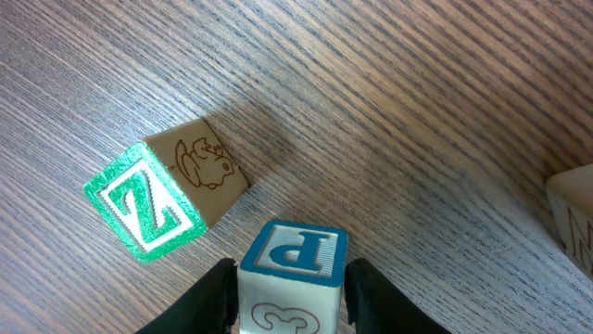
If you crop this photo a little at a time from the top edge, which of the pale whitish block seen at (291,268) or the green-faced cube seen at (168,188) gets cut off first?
the green-faced cube
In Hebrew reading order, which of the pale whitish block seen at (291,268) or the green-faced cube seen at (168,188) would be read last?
the green-faced cube
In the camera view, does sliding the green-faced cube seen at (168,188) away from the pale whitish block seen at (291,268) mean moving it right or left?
left
